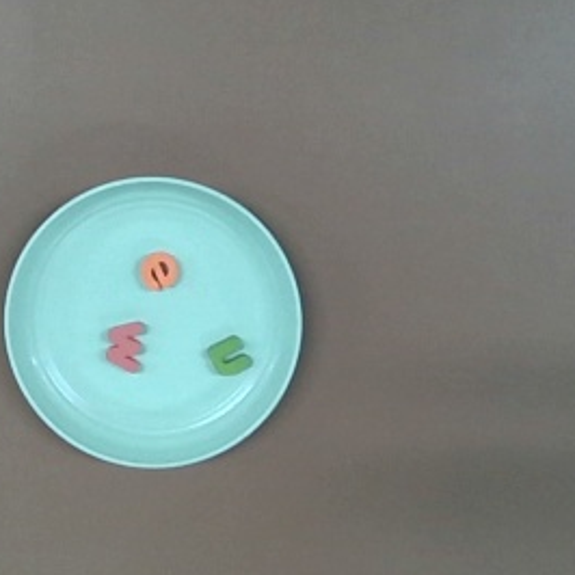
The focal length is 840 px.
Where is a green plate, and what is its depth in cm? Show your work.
Position in the image: (65, 385)
Edge pixels: (3, 323), (303, 323)
Size in the image = 303 - 3 = 300 px
Physical size ≈ 20.1 cm
Distance = focal length * physical size / size in the image = 840 * 20.1 / 300 = 56.3 cm
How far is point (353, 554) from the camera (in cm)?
60.8
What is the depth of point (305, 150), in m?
0.56
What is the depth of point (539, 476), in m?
0.60
